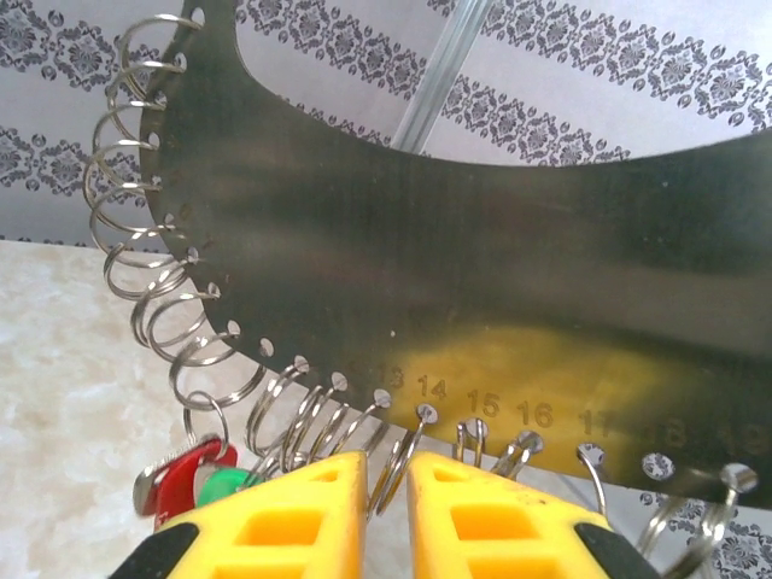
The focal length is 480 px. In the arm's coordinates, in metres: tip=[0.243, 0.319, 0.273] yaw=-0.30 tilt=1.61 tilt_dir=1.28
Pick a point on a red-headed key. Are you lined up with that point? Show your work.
Red-headed key: pixel (181, 477)
Where the gripper would land, going straight down: below the picture
Offset right in the picture: about -0.039 m
Offset up in the picture: about 0.014 m
Picture right, in the arm's axes = (cos(yaw), sin(yaw)) = (cos(-0.30), sin(-0.30)) = (0.955, -0.296)
Picture up, in the arm's axes = (-sin(yaw), cos(yaw)) = (0.296, 0.955)
Move = offset right * picture right + offset up * picture up = -0.039 * (0.955, -0.296) + 0.014 * (0.296, 0.955) = (-0.033, 0.025) m
New position = tip + move = (0.243, 0.319) + (-0.033, 0.025) = (0.210, 0.344) m
Length of the move = sqrt((-0.033)^2 + 0.025^2) = 0.041 m
Lined up (within 0.02 m)? 0.041 >= 0.02, so no
